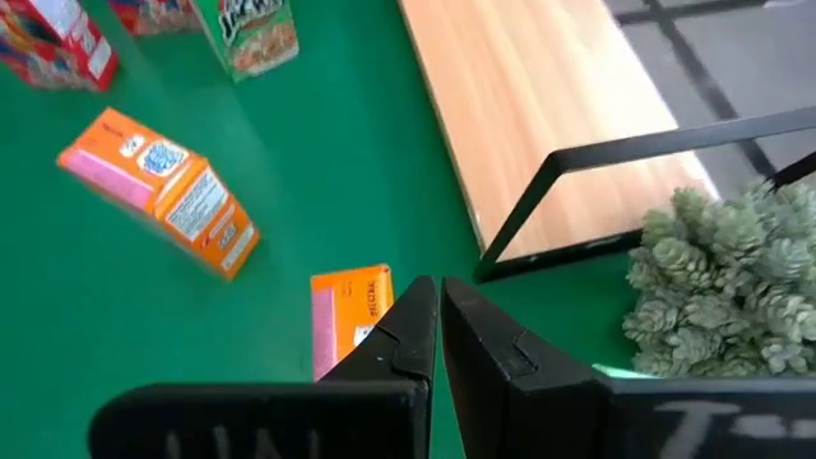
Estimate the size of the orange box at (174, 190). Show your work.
Physical size ≈ 13.2 cm
Edge pixels: (85, 130), (256, 245)
Apparent size = √((256 − 85)² + (245 − 130)²) = 206 px
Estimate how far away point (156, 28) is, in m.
0.415
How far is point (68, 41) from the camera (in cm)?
34.0
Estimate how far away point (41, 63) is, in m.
0.360
